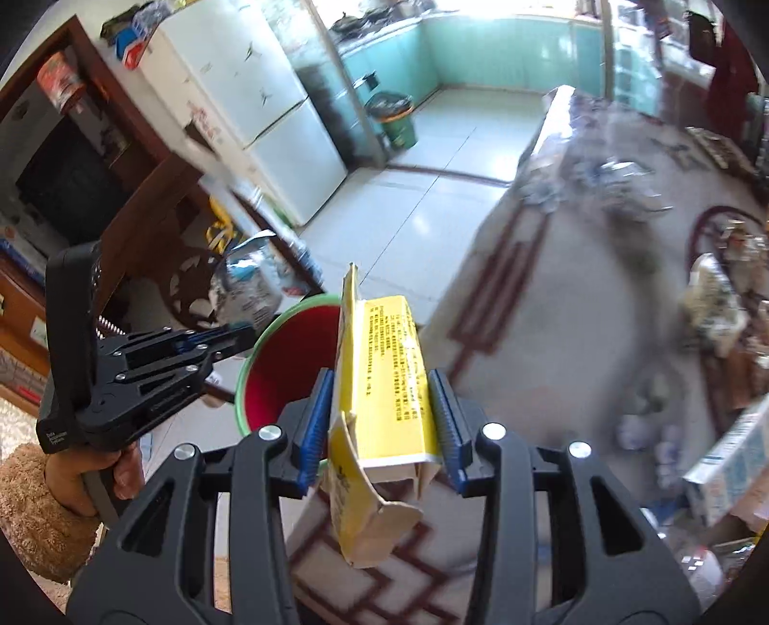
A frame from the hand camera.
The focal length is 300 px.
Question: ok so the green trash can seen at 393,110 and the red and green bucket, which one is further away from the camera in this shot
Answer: The green trash can

